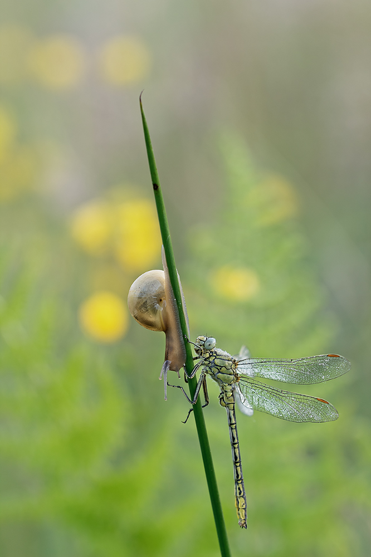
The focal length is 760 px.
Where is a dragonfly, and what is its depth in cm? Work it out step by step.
Location: (261, 393)
Edge pixels: (189, 410), (350, 368)
Size in pixels = sqrt((350 - 189)^2 + (410 - 368)^2) = 166 px
Real size: about 4.2 cm
Depth = focal length * real size / size in pixels = 760 * 4.2 / 166 = 19.2 cm
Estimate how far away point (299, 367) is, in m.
0.198
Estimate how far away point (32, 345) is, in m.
0.228
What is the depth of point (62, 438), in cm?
22.3
